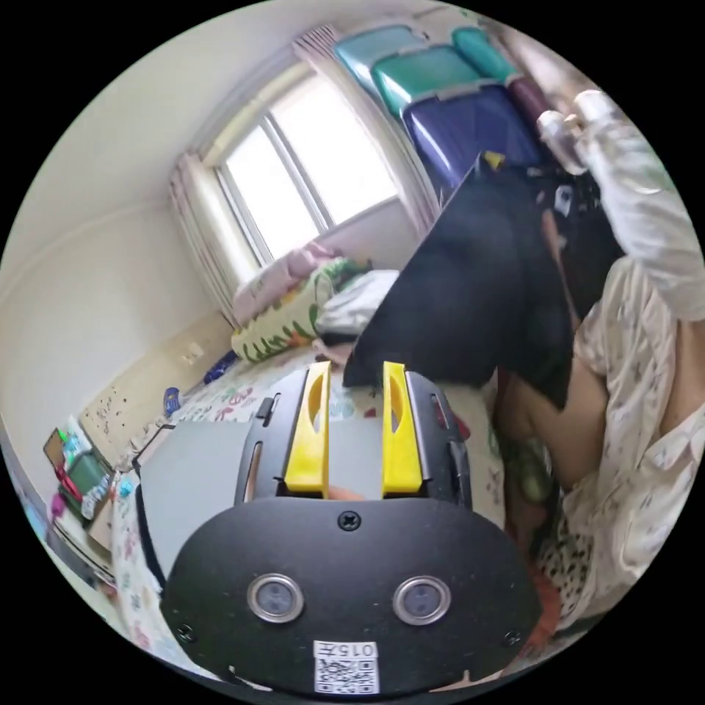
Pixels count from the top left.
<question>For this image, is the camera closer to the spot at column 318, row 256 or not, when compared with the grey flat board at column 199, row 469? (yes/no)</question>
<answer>no</answer>
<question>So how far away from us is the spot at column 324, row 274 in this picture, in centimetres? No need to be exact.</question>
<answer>around 110cm</answer>
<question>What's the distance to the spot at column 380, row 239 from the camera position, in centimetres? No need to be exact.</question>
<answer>around 144cm</answer>
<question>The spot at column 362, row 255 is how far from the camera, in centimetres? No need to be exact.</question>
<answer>around 157cm</answer>
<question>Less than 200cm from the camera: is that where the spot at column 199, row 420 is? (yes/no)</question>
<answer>yes</answer>
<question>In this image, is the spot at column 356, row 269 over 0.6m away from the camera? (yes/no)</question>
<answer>yes</answer>
